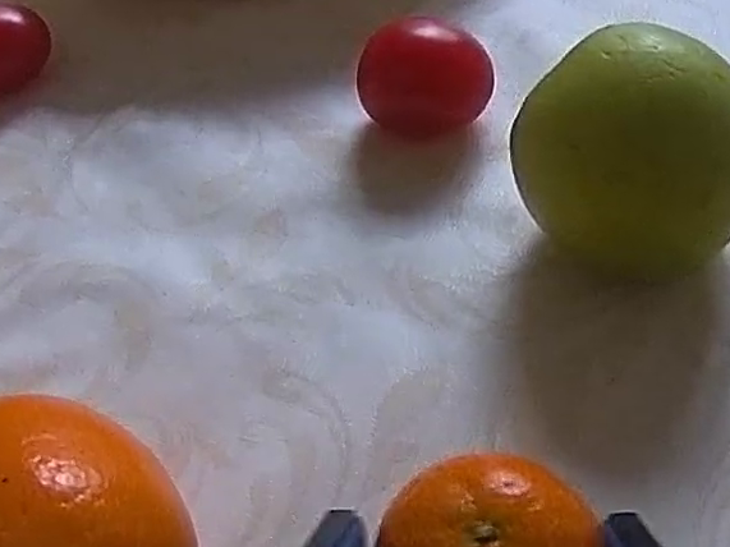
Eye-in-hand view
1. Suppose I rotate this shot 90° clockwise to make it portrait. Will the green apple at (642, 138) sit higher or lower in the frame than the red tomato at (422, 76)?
lower
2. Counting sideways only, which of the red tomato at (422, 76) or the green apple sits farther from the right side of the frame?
the red tomato
